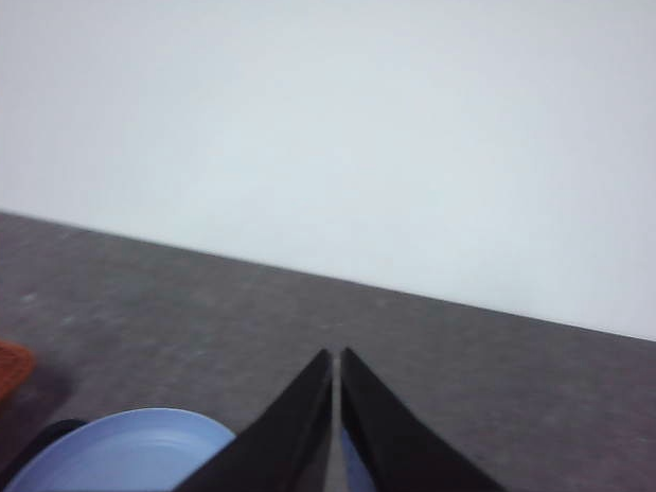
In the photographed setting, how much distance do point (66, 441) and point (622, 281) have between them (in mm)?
713

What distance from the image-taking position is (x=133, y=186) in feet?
2.597

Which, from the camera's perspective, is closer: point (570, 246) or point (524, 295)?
point (570, 246)

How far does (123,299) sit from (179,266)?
4.39 inches

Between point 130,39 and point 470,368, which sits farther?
point 130,39

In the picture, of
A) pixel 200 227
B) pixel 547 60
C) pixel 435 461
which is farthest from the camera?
pixel 200 227

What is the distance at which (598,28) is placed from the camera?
55.9 centimetres

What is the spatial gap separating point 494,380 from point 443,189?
0.267 metres

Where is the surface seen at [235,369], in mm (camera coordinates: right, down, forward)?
(-110, 148, 573)

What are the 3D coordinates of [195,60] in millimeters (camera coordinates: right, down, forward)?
(-187, -261, 680)

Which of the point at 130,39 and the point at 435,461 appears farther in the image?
the point at 130,39

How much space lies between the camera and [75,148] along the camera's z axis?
78.5 centimetres

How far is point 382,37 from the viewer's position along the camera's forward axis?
2.019 feet

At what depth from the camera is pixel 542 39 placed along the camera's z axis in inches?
22.74

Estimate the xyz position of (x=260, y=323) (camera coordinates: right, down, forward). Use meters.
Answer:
(-0.093, 0.107, 0.656)

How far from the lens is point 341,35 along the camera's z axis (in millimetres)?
624

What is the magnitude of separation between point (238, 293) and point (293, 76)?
32.0 centimetres

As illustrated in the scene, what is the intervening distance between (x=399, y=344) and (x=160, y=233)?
446 millimetres

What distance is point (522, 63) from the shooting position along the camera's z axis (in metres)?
0.593

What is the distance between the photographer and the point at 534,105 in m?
0.610

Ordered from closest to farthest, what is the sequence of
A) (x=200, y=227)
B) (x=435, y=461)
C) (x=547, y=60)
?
(x=435, y=461) < (x=547, y=60) < (x=200, y=227)

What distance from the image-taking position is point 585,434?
1.771 feet

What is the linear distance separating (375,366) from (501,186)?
303 mm
